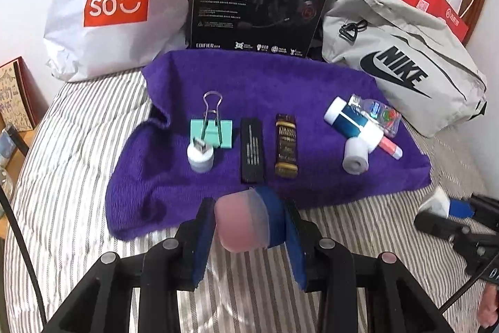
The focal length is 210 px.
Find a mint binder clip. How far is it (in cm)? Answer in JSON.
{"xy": [211, 132], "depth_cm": 20.4}
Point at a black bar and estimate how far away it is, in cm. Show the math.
Pixel: (252, 151)
Edges: (240, 151), (263, 150)
Size in the image = √((263 - 240)² + (151 - 150)²) = 23 px
True size ≈ 2.2 cm
Distance from the camera = focal length × true size / size in the image = 210 × 2.2 / 23 = 20.1 cm
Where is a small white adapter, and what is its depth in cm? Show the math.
Pixel: (200, 156)
Edges: (187, 156), (214, 156)
Size in the image = 214 - 187 = 27 px
True size ≈ 2.3 cm
Distance from the camera = focal length × true size / size in the image = 210 × 2.3 / 27 = 17.9 cm
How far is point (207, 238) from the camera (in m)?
0.091
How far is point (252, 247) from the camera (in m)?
0.106
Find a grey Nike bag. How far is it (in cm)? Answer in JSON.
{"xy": [404, 71], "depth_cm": 27.1}
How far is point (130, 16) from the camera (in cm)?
19.0
